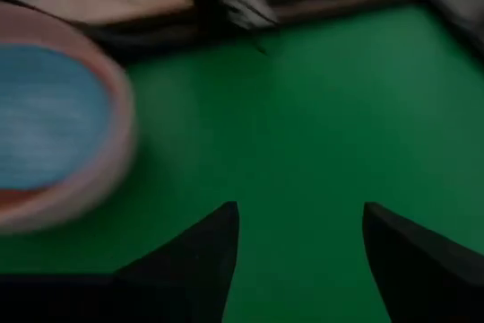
[INFO] the pair blurred at <40, 126> camera distance: 233 mm
[INFO] in-plane offset from the gripper's centerline to the pair blurred at <40, 126>: 198 mm to the left / 1 mm up
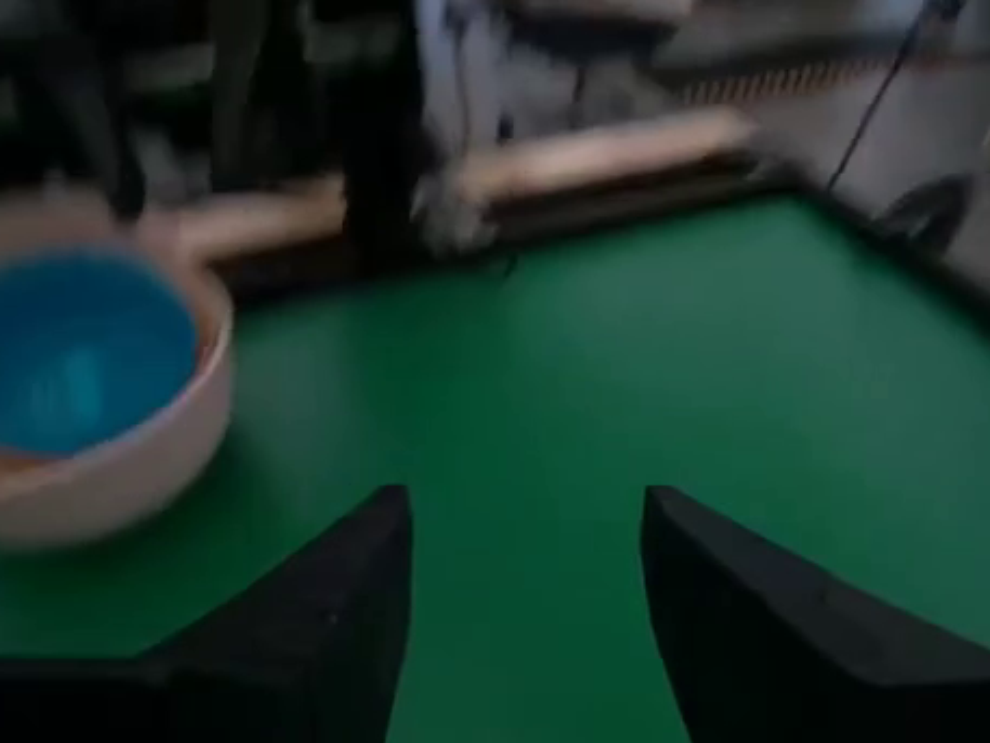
[INFO] the tan bowl at <20, 488> camera distance: 294 mm
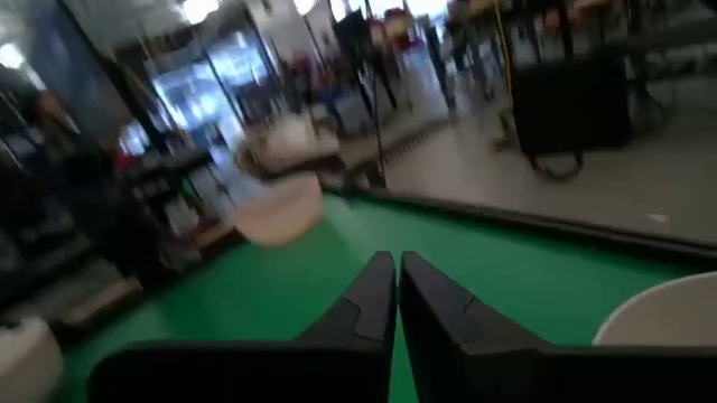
[INFO] the cream-beige bowl at <667, 316> camera distance: 209 mm
